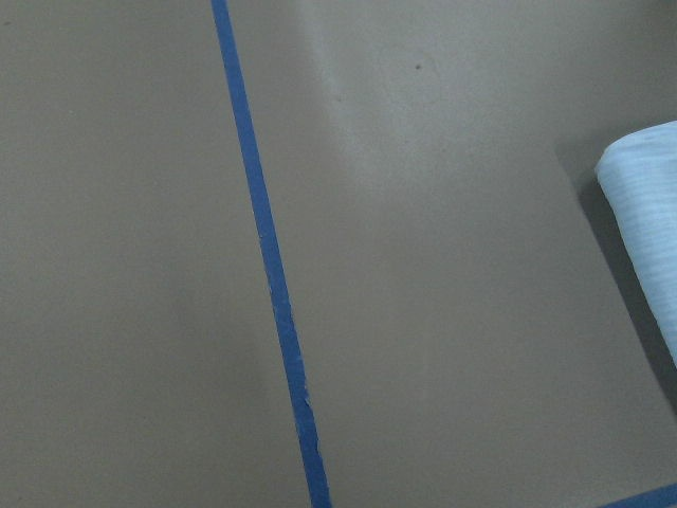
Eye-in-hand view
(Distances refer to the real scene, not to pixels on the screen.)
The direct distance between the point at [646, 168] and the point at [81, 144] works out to 34.2 cm.
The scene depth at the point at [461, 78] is 32.9 cm.
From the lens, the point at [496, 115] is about 32.3 cm away.
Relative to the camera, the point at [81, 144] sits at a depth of 29.5 cm.
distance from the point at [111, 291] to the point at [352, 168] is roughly 15.6 cm
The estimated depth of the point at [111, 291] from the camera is 27.1 cm.
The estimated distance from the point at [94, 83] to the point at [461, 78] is 23.6 cm.
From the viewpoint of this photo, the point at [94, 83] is 30.7 cm away.
